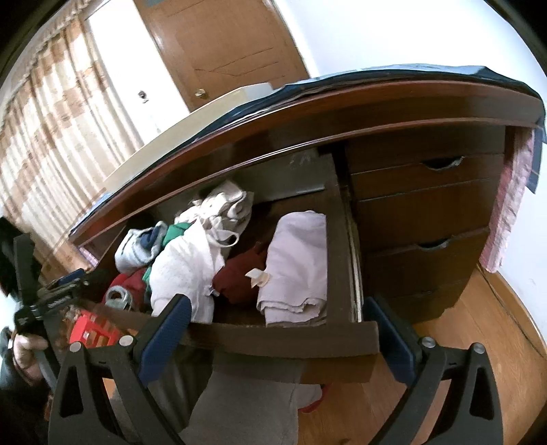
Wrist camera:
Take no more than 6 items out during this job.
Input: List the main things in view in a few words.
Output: Wooden furniture, cloth items, curtain, gripper jaws, wood floor
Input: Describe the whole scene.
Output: A dark wooden piece of furniture with a curved top edge fills the middle of the view, with an open compartment full of folded and bunched cloth items in white, red and other colours. Closed drawers are on the right, and a patterned curtain hangs on the left. Two dark gripper jaws reach in from the bottom, and a hand holding a dark device shows at the left edge.
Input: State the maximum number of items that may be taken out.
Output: No more than 6 items may be taken out.
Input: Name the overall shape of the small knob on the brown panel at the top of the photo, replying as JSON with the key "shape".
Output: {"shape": "round"}
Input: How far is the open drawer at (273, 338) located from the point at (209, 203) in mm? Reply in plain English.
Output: My estimate is 218 mm.
